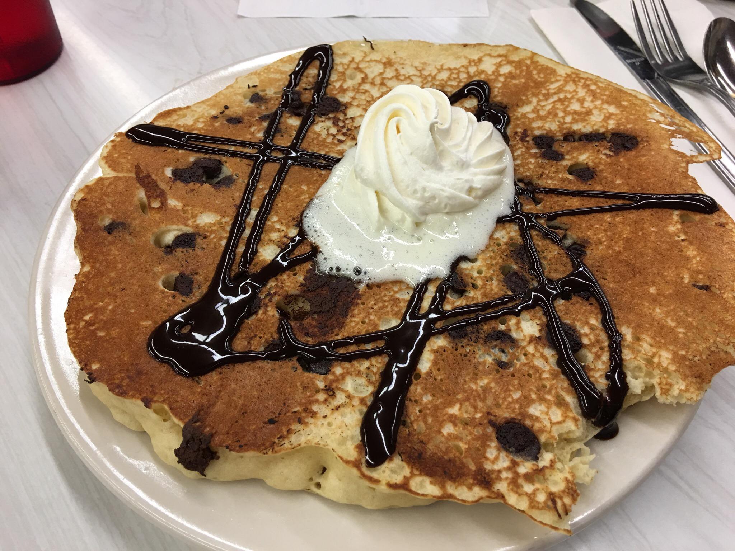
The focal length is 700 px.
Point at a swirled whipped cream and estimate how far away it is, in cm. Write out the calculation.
Position in the image: (411, 192)
Opposite edges: (318, 269), (490, 123)
Span in the image = sqrt((490 - 318)**2 + (269 - 123)**2) = 226 px
Actual span ~ 7.5 cm
Depth = focal length * actual span / span in the image = 700 * 7.5 / 226 = 23.2 cm
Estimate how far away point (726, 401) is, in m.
0.233
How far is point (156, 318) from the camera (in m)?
0.213
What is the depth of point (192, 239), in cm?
23.2
